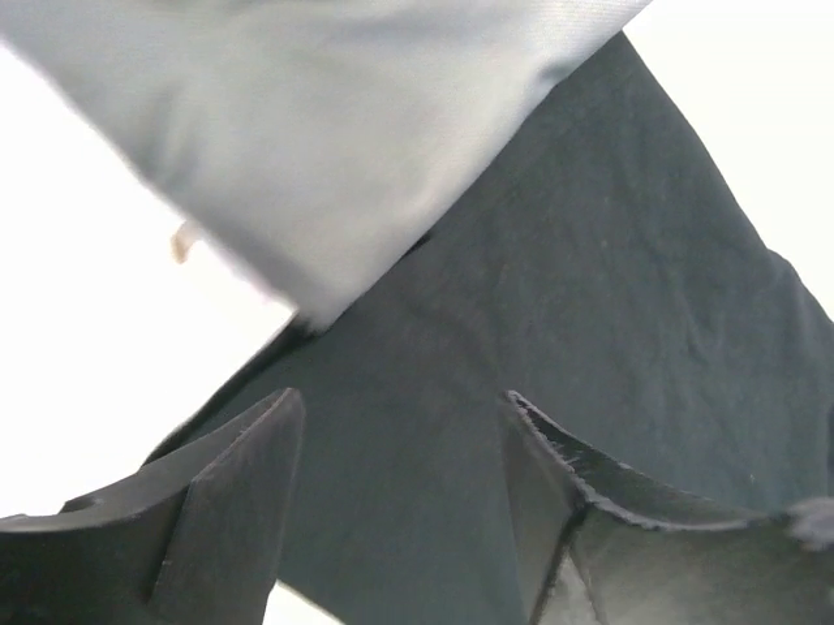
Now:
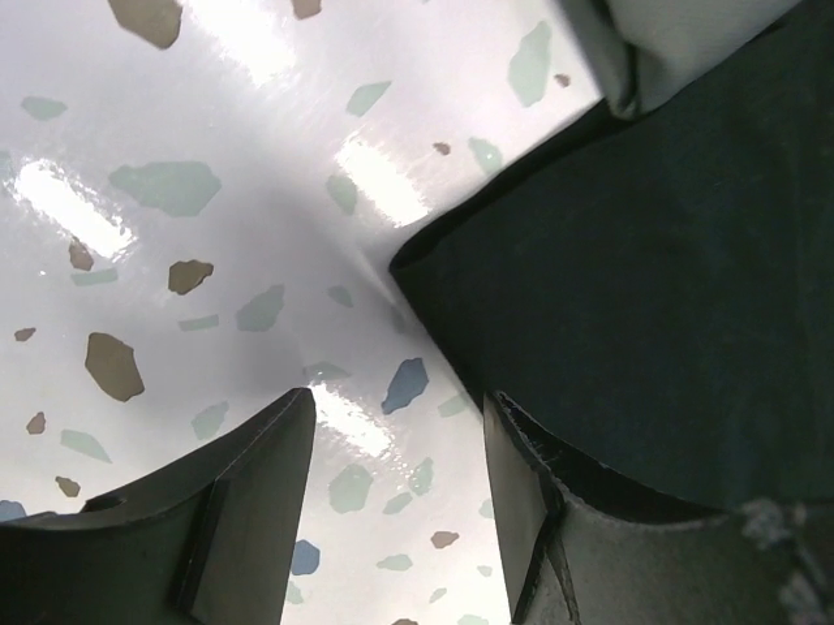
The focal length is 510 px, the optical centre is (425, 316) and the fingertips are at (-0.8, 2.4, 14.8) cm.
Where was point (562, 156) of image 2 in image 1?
[268, 366]
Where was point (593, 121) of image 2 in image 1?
[284, 341]
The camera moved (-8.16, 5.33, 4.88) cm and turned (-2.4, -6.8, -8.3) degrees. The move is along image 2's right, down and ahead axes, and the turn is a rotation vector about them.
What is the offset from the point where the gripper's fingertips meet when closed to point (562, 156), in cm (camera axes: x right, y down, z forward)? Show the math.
Match in image 1: (268, 366)
Lens distortion: small
Without the rotation = (268, 366) rotated by (2.4, 6.8, 8.3) degrees = (328, 325)
Disparity in x = 328 - 562 = -234 px
Pixels from centre = 328 - 425 = -97 px
Depth = (focal length · move right - pixels from centre · move ahead) / disparity = (510 · (-8.16) - (-97) · 4.88) / (-234) = (-4161.6 - (-473.36)) / (-234) = -3688.24 / (-234) = 15.8 cm
Right of the camera = (x - centre x) · depth / focal length = (562 - 425) · 15.8 / 510 = 4.2 cm
Down from the camera = (y - centre y) · depth / focal length = (156 - 316) · 15.8 / 510 = -5.0 cm
From the fingertips = (right, down, depth) - fingertips = (4.2, -5.0, 15.8) - (-0.8, 2.4, 14.8) = (5.0, -7.4, 1.0) cm
Between the fingers? no
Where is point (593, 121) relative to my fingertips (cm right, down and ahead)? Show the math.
Match in image 1: (284, 341)
Lens distortion: small
Without the rotation = (284, 341) rotated by (2.4, 6.8, 8.3) degrees = (347, 304)
Disparity in x = 347 - 593 = -246 px
Pixels from centre = 347 - 425 = -78 px
Depth = (focal length · move right - pixels from centre · move ahead) / disparity = (510 · (-8.16) - (-78) · 4.88) / (-246) = (-4161.6 - (-380.64)) / (-246) = -3780.96 / (-246) = 15.4 cm
Right of the camera = (x - centre x) · depth / focal length = (593 - 425) · 15.4 / 510 = 5.1 cm
Down from the camera = (y - centre y) · depth / focal length = (121 - 316) · 15.4 / 510 = -5.9 cm
From the fingertips = (right, down, depth) - fingertips = (5.1, -5.9, 15.4) - (-0.8, 2.4, 14.8) = (5.9, -8.3, 0.6) cm
Between the fingers? no
